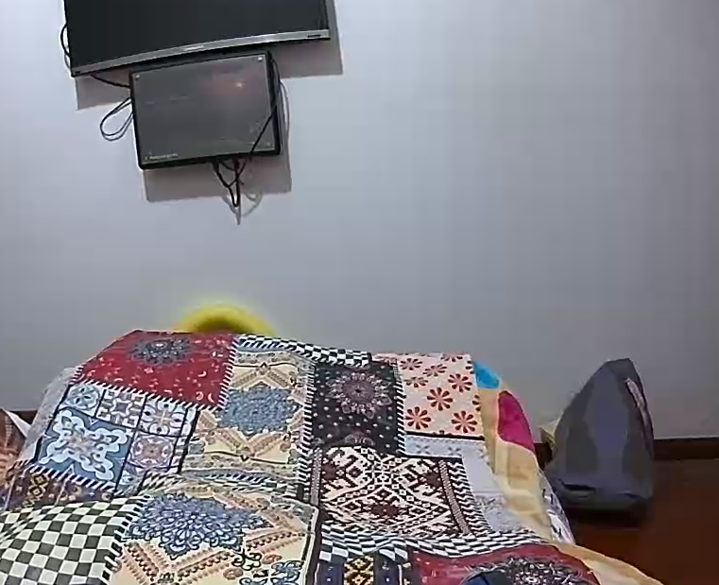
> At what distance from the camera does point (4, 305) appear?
Approx. 1.638 metres.
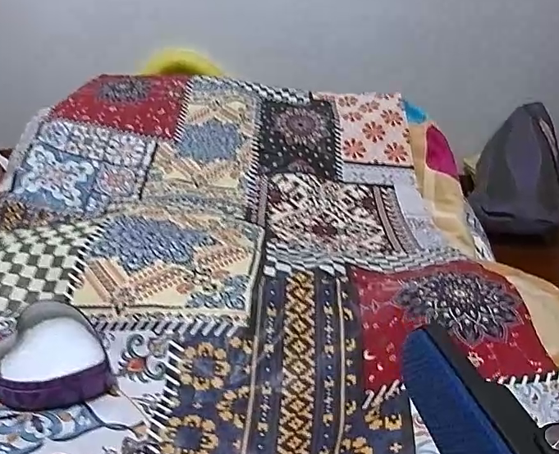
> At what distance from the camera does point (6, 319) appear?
Approx. 0.422 metres.
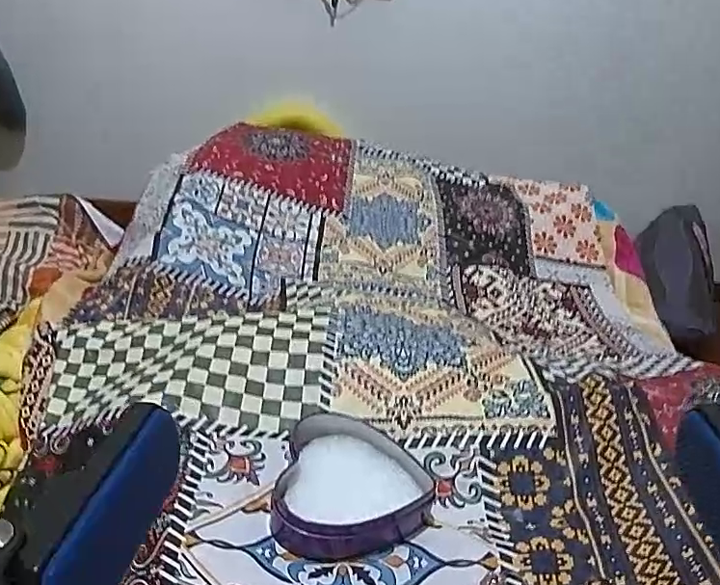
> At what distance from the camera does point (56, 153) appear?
Approx. 1.637 metres.
